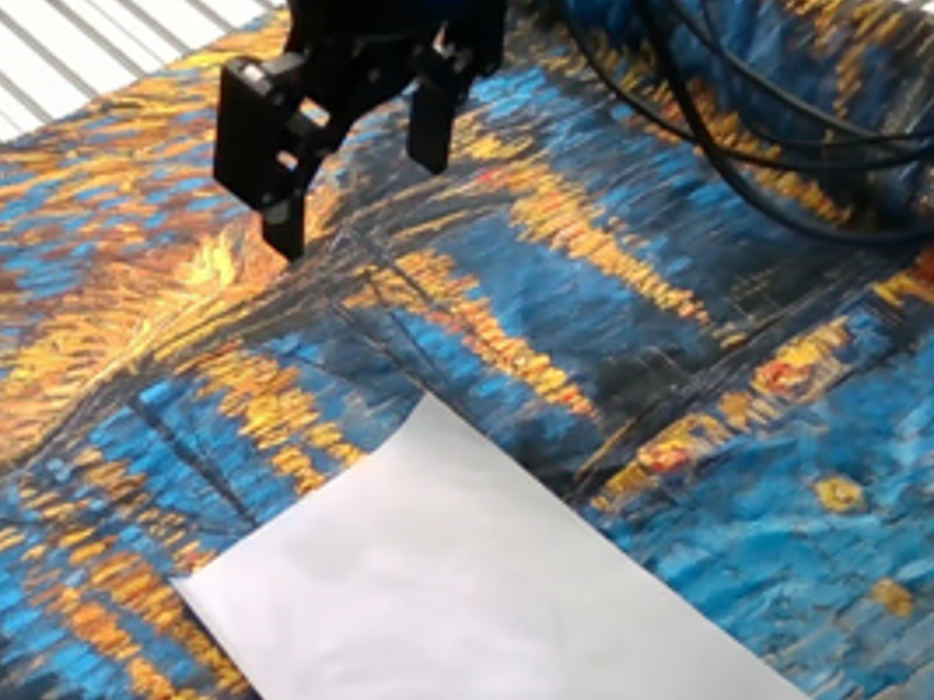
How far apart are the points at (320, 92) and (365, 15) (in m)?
0.05
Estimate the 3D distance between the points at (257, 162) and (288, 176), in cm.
2.5
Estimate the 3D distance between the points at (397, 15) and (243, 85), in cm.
6.6
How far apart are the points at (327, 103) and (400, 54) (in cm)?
3.9
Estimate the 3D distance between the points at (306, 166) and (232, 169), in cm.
3.1
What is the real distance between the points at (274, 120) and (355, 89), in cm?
3.8
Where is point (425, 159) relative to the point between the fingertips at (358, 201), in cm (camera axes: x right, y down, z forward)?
3.1, -2.3, 1.5
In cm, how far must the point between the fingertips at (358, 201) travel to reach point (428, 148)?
4.3
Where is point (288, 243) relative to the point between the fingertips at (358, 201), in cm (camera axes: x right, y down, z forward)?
-3.2, 2.4, -2.9
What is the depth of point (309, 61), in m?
0.65
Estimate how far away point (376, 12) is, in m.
0.62
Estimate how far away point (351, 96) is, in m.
0.66
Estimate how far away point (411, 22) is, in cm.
62.8
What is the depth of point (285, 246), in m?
0.71
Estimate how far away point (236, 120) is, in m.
0.65
